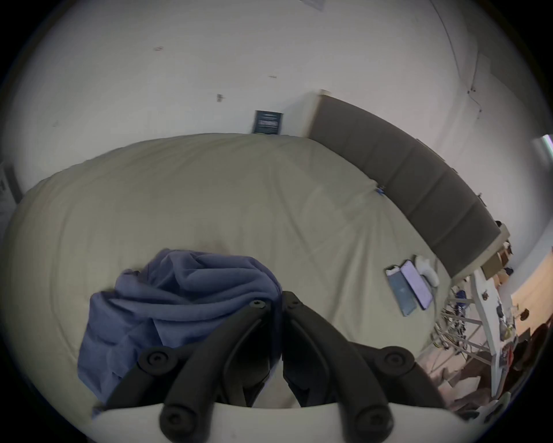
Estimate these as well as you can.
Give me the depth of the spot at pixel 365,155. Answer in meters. That's 0.611 m.
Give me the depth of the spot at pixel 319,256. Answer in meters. That's 0.355 m.
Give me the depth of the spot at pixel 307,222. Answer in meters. That's 0.416 m.
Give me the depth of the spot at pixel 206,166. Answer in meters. That's 0.467 m.
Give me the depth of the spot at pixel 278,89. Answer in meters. That's 0.784 m.
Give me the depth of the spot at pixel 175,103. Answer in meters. That's 0.567 m.
